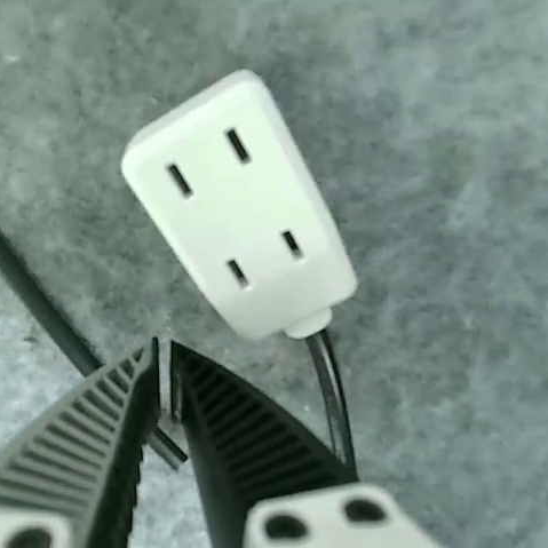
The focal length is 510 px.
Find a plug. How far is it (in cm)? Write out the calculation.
Position in the image: (217, 171)
Edge pixels: (181, 261), (312, 178)
Size in the image = √((312 - 181)² + (261 - 178)²) = 155 px
Actual size ≈ 3.0 cm
Depth = focal length × actual size / size in the image = 510 × 3.0 / 155 = 9.9 cm
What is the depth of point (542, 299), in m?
0.123
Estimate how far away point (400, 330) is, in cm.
12.6
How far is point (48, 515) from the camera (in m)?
0.073
